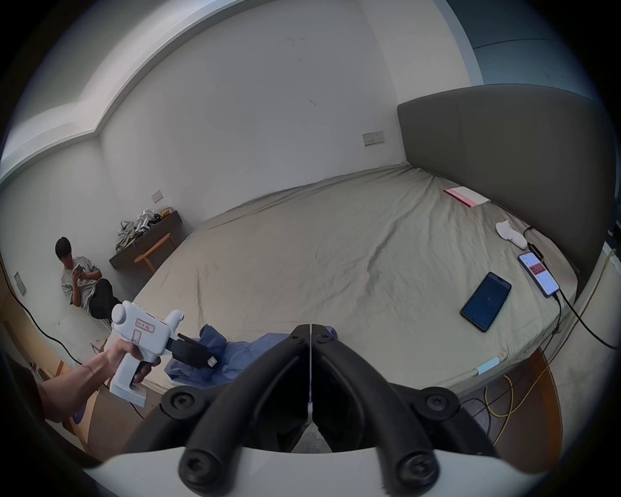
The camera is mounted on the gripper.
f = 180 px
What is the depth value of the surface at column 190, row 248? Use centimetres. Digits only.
109.2
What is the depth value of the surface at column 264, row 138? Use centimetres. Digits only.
125.4
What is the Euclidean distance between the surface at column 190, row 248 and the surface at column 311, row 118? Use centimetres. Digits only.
129.1
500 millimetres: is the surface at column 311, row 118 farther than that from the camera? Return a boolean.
True
